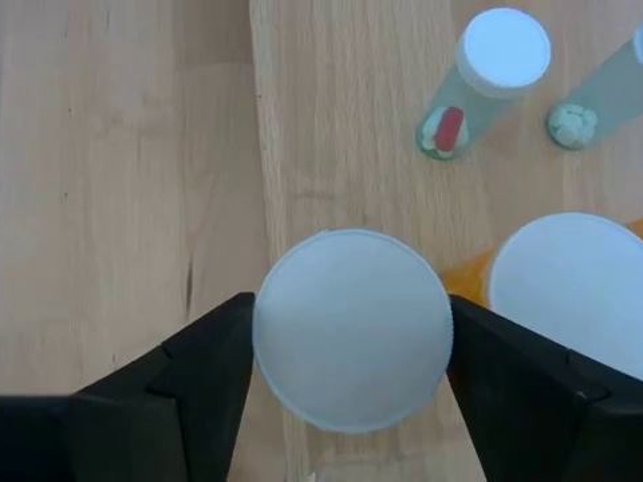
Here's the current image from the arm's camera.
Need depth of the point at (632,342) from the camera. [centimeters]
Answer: 10.6 cm
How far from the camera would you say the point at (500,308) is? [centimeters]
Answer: 10.8 cm
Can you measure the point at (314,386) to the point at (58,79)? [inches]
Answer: 9.2 in
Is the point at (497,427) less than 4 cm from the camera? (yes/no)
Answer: no
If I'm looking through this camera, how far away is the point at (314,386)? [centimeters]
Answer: 9.4 cm
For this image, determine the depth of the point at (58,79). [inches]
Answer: 9.2 in
